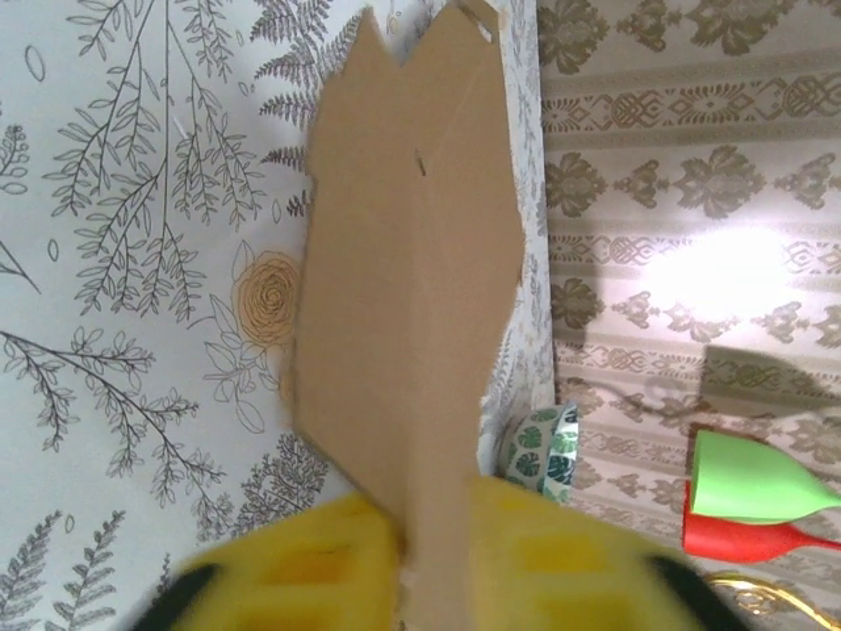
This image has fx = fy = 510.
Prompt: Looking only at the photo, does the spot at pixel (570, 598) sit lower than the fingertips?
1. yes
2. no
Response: 1

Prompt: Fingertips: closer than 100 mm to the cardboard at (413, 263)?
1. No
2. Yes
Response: 1

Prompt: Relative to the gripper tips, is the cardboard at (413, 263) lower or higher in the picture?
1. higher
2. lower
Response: 1

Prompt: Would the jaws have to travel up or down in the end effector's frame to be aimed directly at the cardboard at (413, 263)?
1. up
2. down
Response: 2

